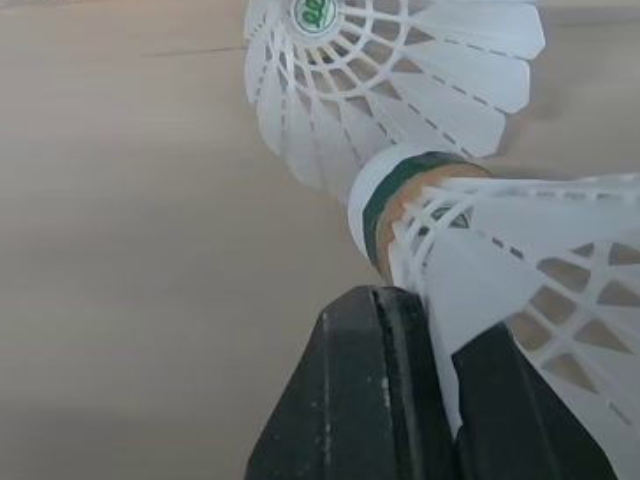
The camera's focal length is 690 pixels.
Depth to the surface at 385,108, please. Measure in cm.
About 16.4 cm.

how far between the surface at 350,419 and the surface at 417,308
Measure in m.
About 0.019 m.

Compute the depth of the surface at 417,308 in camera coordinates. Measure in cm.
About 7.8 cm.

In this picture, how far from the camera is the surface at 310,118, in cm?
About 16.7 cm.

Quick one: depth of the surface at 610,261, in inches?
About 4.3 in.

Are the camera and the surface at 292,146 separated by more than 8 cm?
Yes.

